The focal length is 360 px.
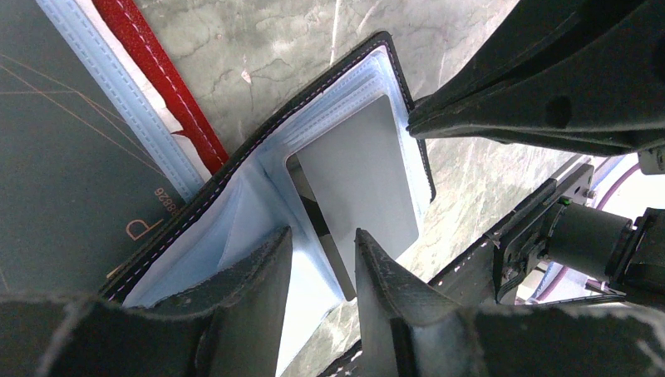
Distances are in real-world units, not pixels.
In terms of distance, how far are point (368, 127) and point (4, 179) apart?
116 millimetres

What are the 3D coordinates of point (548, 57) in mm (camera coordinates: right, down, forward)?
(56, -34, 93)

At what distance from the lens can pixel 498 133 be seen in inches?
5.52

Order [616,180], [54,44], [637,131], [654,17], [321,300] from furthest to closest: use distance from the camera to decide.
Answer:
[616,180] → [321,300] → [637,131] → [54,44] → [654,17]

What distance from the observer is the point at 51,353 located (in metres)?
0.031

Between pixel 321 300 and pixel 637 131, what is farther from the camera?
pixel 321 300

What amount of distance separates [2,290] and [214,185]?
0.059m

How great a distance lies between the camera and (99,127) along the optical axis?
0.093 meters

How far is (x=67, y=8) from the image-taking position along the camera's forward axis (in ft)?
0.273

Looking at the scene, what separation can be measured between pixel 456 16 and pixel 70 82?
17.6 centimetres

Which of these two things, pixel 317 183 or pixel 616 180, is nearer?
pixel 317 183

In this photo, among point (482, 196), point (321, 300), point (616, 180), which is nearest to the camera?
point (321, 300)

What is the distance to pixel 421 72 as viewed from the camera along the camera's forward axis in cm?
18.2

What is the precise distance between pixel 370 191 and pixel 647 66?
0.365ft

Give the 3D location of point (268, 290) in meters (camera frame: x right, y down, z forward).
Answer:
(-0.018, 0.029, 0.100)

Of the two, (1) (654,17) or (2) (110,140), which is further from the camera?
(2) (110,140)

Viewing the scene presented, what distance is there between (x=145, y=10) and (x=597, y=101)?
11.6 cm

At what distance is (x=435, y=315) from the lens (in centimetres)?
6.5

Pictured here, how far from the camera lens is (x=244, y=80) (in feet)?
0.408

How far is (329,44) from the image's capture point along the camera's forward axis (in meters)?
0.142

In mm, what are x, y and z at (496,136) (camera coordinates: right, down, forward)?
(66, -21, 142)

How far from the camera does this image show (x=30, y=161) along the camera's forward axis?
85 mm

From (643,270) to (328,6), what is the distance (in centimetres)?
31.3
